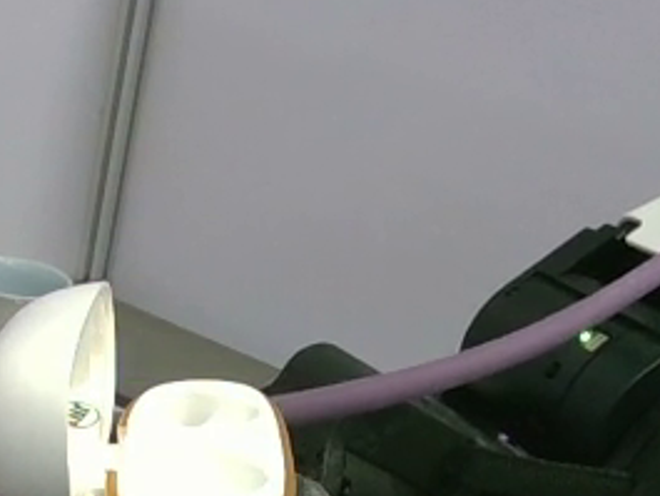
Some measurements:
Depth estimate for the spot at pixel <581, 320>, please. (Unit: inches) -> 10.5in
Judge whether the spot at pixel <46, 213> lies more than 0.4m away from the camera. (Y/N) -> Y
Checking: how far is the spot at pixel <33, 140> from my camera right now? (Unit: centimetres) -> 94.7cm
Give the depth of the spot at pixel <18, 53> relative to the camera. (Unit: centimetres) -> 89.1cm
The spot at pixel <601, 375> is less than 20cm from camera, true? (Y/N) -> N
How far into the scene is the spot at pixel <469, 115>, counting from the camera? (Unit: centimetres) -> 90.4cm
